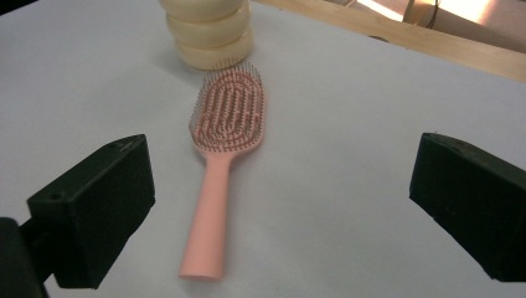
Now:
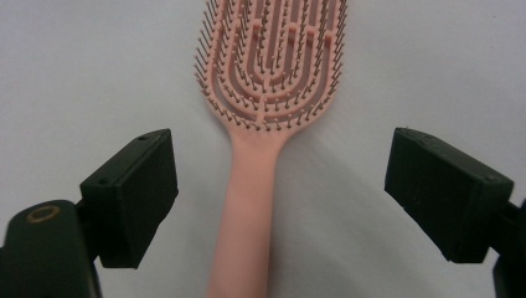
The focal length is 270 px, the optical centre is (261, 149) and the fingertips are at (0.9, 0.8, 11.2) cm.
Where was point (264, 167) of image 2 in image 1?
[222, 166]
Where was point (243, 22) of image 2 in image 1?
[214, 112]
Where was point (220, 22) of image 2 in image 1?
[202, 114]
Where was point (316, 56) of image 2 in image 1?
[251, 123]
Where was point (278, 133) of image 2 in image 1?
[230, 152]
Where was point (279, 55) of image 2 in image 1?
[231, 123]
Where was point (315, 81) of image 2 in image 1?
[250, 133]
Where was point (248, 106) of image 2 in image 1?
[215, 143]
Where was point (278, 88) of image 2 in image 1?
[231, 136]
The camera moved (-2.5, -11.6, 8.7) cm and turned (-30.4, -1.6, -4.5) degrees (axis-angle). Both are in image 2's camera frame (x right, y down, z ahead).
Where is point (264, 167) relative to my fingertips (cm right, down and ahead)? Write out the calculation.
Same point in image 1: (222, 166)
Lens distortion: small
Corrected for the turn = (222, 166) rotated by (30.4, 1.6, 4.5) degrees = (230, 10)
Disparity in y = 10 - 167 = -157 px
Pixels from centre = 10 - 149 = -139 px
Depth = (focal length * move down - pixels from centre * move ahead) / disparity = (270 * (-11.6) - (-139) * 8.7) / (-157) = (-3132 - (-1209.3)) / (-157) = -1922.7 / (-157) = 12.2 cm
Right of the camera = (x - centre x) * depth / focal length = (264 - 261) * 12.2 / 270 = 0.1 cm
Down from the camera = (y - centre y) * depth / focal length = (167 - 149) * 12.2 / 270 = 0.8 cm
From the fingertips = (right, down, depth) - fingertips = (0.1, 0.8, 12.2) - (0.9, 0.8, 11.2) = (-0.8, 0.0, 1.0) cm
Between the fingers? maybe
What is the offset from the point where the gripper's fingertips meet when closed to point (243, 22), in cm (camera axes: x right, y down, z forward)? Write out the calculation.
Same point in image 1: (214, 112)
Lens distortion: small
Corrected for the turn = (214, 112) rotated by (30.4, 1.6, 4.5) degrees = (221, -67)
Disparity in y = -67 - 22 = -89 px
Pixels from centre = -67 - 149 = -216 px
Depth = (focal length * move down - pixels from centre * move ahead) / disparity = (270 * (-11.6) - (-216) * 8.7) / (-89) = (-3132 - (-1879.2)) / (-89) = -1252.8 / (-89) = 14.1 cm
Right of the camera = (x - centre x) * depth / focal length = (243 - 261) * 14.1 / 270 = -0.9 cm
Down from the camera = (y - centre y) * depth / focal length = (22 - 149) * 14.1 / 270 = -6.6 cm
From the fingertips = (right, down, depth) - fingertips = (-0.9, -6.6, 14.1) - (0.9, 0.8, 11.2) = (-1.8, -7.4, 2.9) cm
Between the fingers? no
